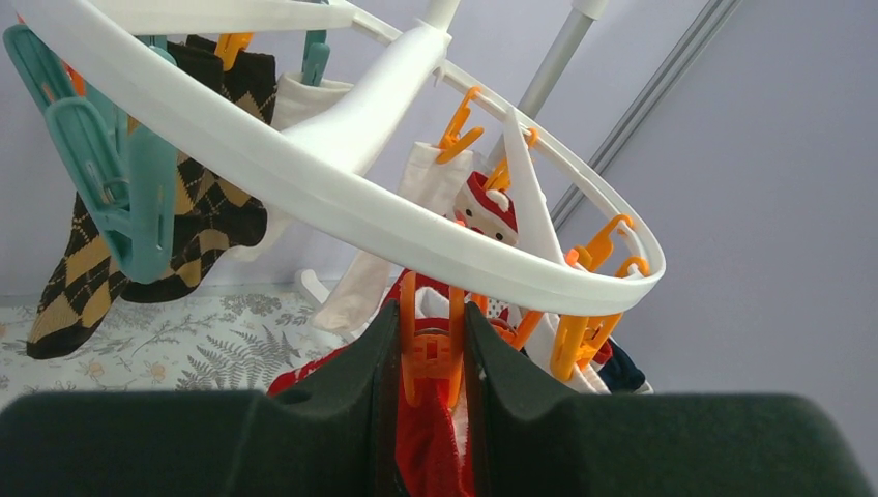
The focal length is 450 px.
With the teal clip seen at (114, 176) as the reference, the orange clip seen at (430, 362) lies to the right in the picture.
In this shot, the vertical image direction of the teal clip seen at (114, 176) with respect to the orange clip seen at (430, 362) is up.
